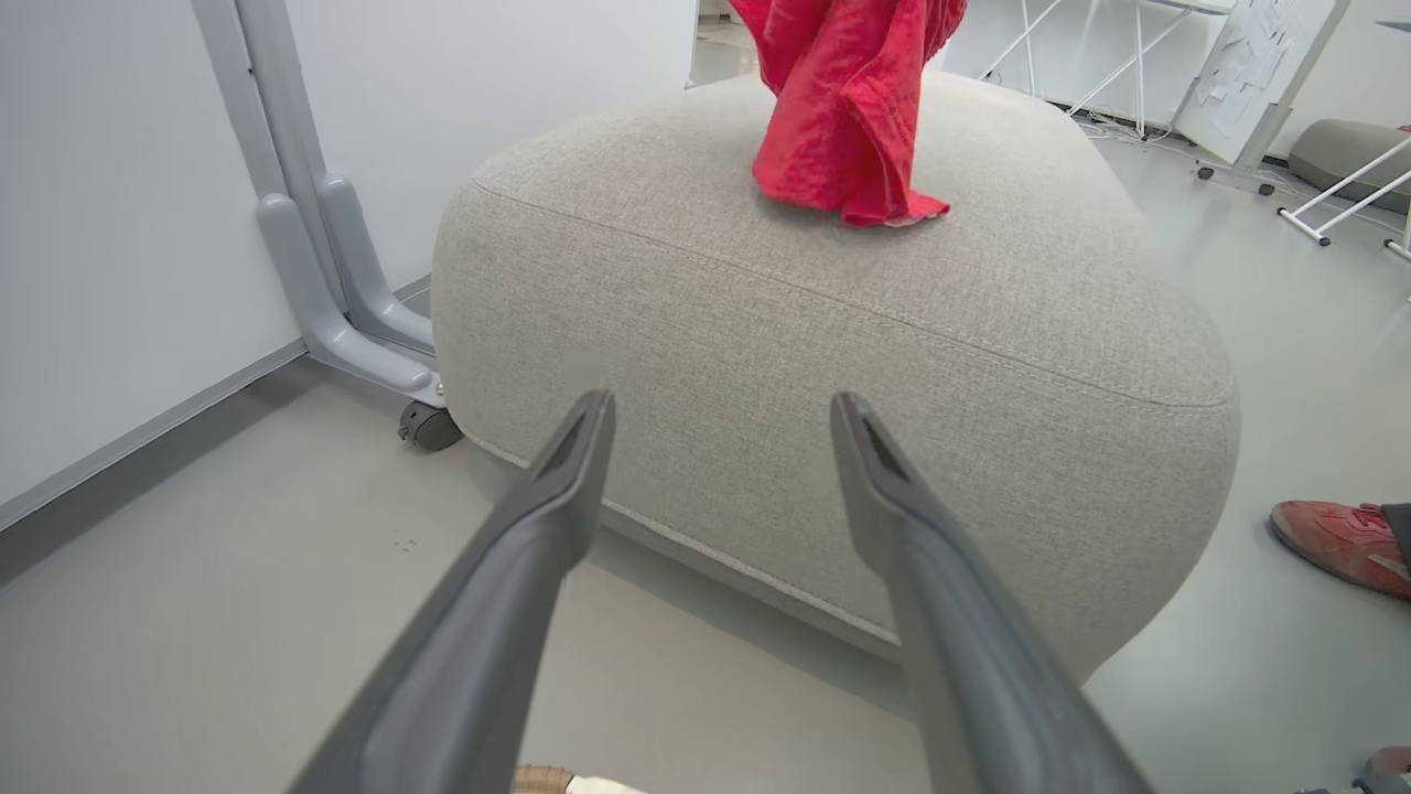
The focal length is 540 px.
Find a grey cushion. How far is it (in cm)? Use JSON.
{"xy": [629, 279], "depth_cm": 32.8}
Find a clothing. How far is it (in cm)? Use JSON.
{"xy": [844, 51], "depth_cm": 26.1}
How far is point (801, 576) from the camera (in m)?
0.371
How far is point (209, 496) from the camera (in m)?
0.501
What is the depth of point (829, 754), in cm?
40.3
